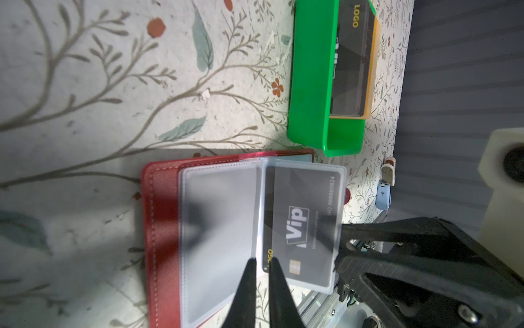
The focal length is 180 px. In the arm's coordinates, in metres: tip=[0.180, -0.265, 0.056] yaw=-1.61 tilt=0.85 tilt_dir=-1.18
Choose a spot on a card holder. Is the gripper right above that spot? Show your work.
Card holder: pixel (161, 227)
Spot straight below the gripper: (220, 243)
Offset right in the picture: about -0.033 m
Offset up in the picture: about 0.022 m
Picture right, in the arm's axes = (cos(yaw), sin(yaw)) = (cos(-1.61), sin(-1.61)) = (-0.039, -0.999)
Picture up, in the arm's axes = (-sin(yaw), cos(yaw)) = (0.999, -0.039)
Move = offset right * picture right + offset up * picture up = -0.033 * (-0.039, -0.999) + 0.022 * (0.999, -0.039) = (0.023, 0.032) m
Target = tip + move = (0.180, -0.265) + (0.023, 0.032) = (0.203, -0.233) m
Distance to move = sqrt(0.023^2 + 0.032^2) = 0.039 m
Lined up (within 0.02 m)? 0.039 >= 0.02, so no
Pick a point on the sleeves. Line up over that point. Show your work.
Sleeves: pixel (218, 227)
Spot straight below the gripper: (220, 243)
Offset right in the picture: about -0.001 m
Offset up in the picture: about 0.011 m
Picture right, in the arm's axes = (cos(yaw), sin(yaw)) = (cos(-1.61), sin(-1.61)) = (-0.039, -0.999)
Picture up, in the arm's axes = (-sin(yaw), cos(yaw)) = (0.999, -0.039)
Move = offset right * picture right + offset up * picture up = -0.001 * (-0.039, -0.999) + 0.011 * (0.999, -0.039) = (0.011, 0.001) m
Target = tip + move = (0.180, -0.265) + (0.011, 0.001) = (0.191, -0.264) m
Distance to move = sqrt(0.011^2 + 0.001^2) = 0.011 m
Lined up to begin with (within 0.02 m)? 0.011 < 0.02, so yes
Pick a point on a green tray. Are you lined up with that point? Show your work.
Green tray: pixel (309, 85)
Spot straight below the gripper: (220, 243)
Offset right in the picture: about 0.073 m
Offset up in the picture: about 0.100 m
Picture right, in the arm's axes = (cos(yaw), sin(yaw)) = (cos(-1.61), sin(-1.61)) = (-0.039, -0.999)
Picture up, in the arm's axes = (-sin(yaw), cos(yaw)) = (0.999, -0.039)
Move = offset right * picture right + offset up * picture up = 0.073 * (-0.039, -0.999) + 0.100 * (0.999, -0.039) = (0.097, -0.077) m
Target = tip + move = (0.180, -0.265) + (0.097, -0.077) = (0.277, -0.342) m
Distance to move = sqrt(0.097^2 + (-0.077)^2) = 0.124 m
Lined up (within 0.02 m)? 0.124 >= 0.02, so no
